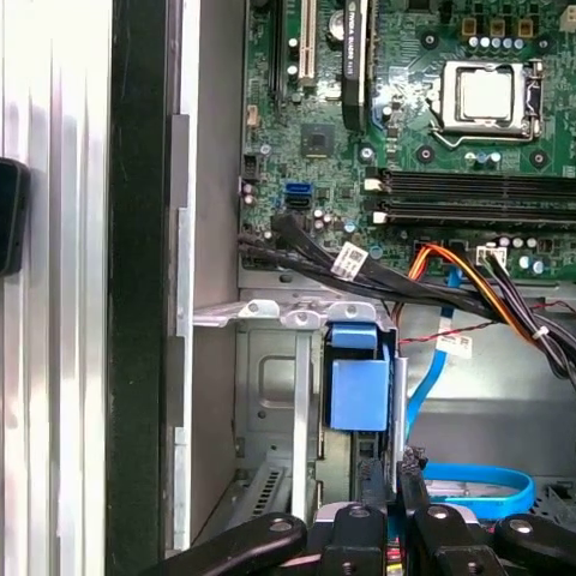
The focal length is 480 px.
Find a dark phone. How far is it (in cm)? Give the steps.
Pixel: (3, 179)
Edge pixels: (3, 159), (3, 275)
Span in the image = 275 − 159 = 116 px
Actual span ≈ 7.8 cm
Depth = focal length × actual span ÷ span in the image = 480 × 7.8 ÷ 116 = 32.3 cm
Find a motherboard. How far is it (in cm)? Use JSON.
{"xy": [411, 123], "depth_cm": 31.0}
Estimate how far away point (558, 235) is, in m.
0.314
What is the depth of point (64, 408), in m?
0.338
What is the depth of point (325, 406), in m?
0.179
